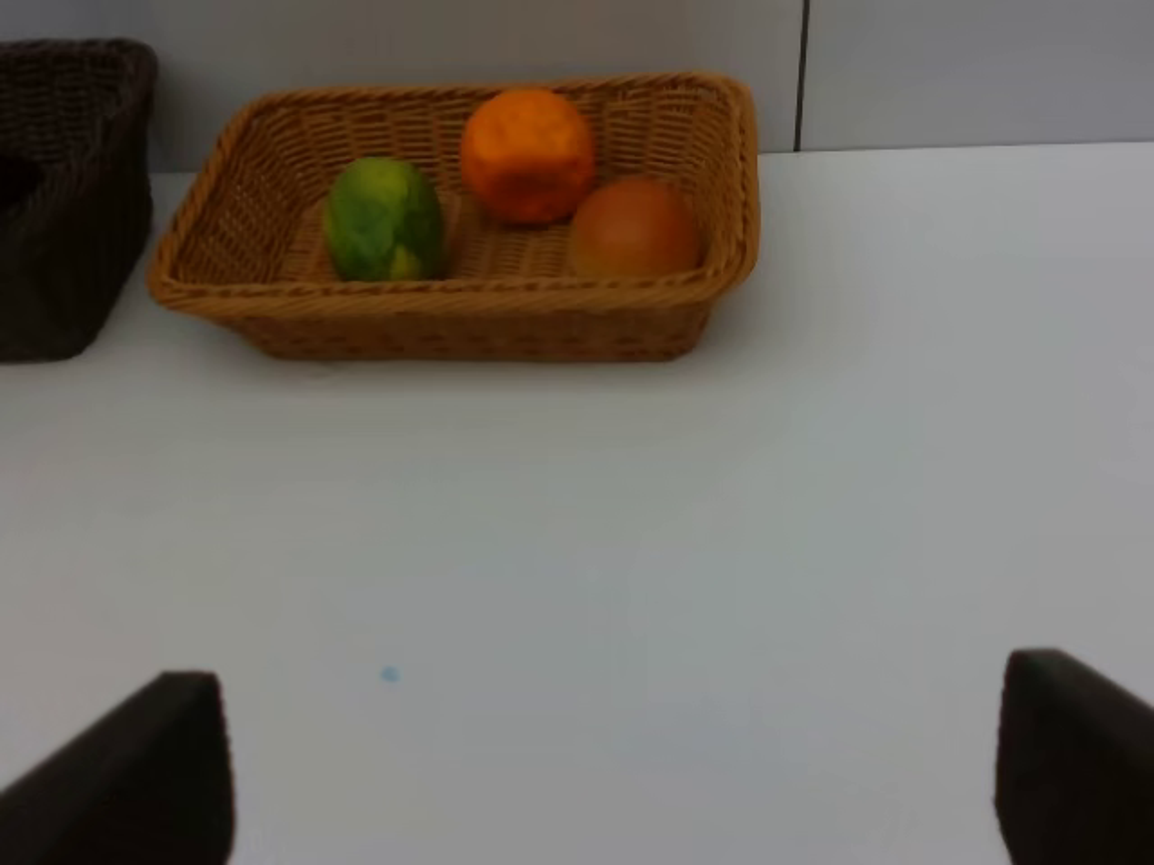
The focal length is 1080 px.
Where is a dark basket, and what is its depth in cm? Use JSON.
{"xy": [74, 98], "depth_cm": 60.0}
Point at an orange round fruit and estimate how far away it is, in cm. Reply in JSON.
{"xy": [527, 145], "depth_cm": 56.6}
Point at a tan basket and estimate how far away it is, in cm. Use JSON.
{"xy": [242, 260], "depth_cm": 57.9}
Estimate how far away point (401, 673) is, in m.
0.433
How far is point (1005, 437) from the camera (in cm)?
49.4
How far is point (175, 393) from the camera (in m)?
0.550
